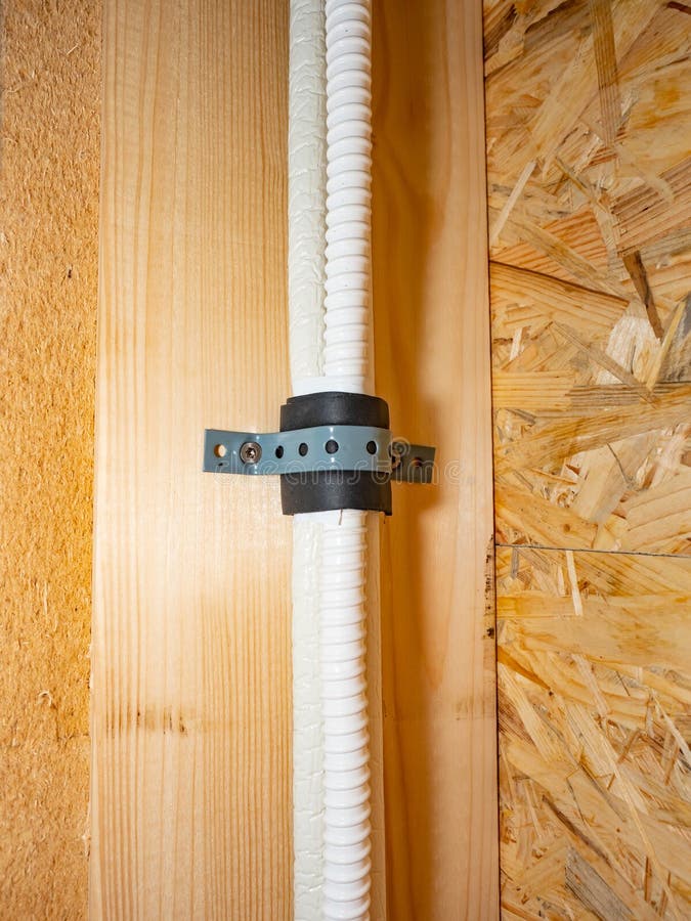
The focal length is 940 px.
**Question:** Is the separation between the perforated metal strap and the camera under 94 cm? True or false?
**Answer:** true

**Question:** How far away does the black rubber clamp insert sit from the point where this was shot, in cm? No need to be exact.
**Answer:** 37 cm

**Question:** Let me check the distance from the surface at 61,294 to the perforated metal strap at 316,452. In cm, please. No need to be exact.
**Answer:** 13 cm

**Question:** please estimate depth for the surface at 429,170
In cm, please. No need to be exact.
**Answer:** 46 cm

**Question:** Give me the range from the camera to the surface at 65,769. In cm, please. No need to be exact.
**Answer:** 39 cm

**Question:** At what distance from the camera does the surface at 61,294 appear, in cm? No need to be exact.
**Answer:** 40 cm

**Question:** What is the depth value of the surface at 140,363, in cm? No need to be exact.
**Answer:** 39 cm

